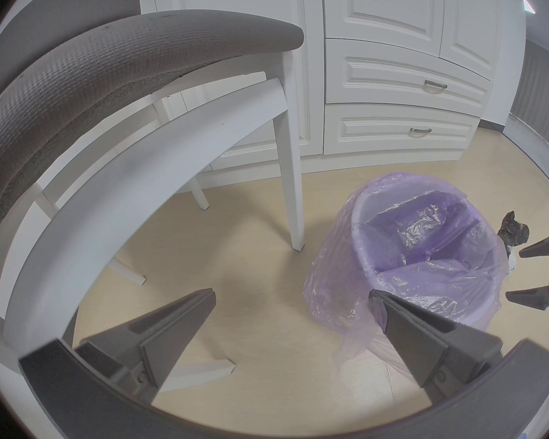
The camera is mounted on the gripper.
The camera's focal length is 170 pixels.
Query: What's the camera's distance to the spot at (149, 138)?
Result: I'd say 2.7in.
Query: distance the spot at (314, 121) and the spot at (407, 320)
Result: My estimate is 21.2in.
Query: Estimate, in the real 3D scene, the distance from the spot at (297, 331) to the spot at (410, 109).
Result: I'd say 29.2in.
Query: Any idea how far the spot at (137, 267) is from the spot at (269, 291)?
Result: Close to 18.2in.
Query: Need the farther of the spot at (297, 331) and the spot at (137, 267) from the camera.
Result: My answer is the spot at (137, 267).
